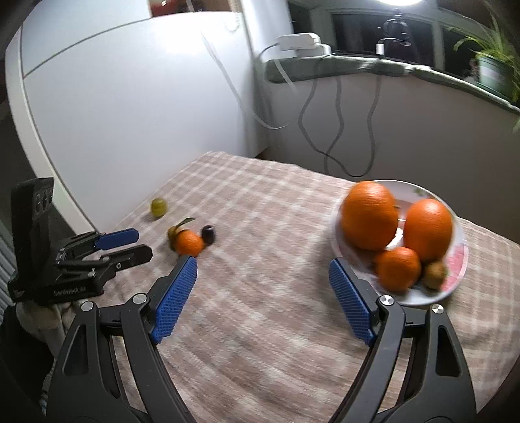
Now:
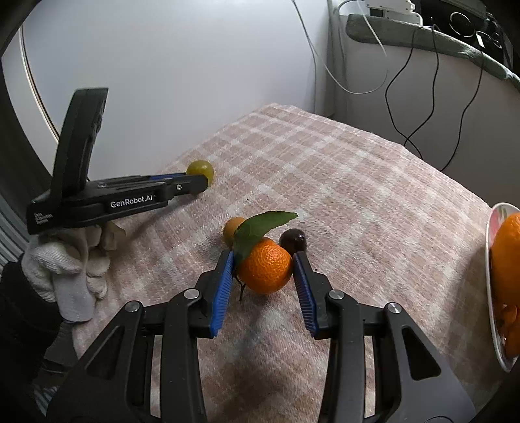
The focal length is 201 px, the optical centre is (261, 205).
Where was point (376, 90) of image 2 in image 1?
[295, 122]
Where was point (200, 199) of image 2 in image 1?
[160, 221]
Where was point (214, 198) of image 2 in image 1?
[168, 219]
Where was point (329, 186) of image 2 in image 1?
[232, 202]
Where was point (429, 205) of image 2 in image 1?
[303, 199]
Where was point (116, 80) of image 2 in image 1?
[100, 147]
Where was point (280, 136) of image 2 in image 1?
[209, 175]
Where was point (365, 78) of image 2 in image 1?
[285, 114]
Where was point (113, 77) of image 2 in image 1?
[98, 145]
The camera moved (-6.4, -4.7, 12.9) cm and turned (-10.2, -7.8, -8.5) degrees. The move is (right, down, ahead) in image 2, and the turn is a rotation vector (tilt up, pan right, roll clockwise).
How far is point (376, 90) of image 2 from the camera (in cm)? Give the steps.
Match in image 1: (295, 122)
Lens distortion: too large to triangulate
Depth ≈ 38.3 cm
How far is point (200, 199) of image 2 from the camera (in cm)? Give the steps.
Match in image 1: (160, 221)
Lens distortion: too large to triangulate
Depth ≈ 20.9 cm
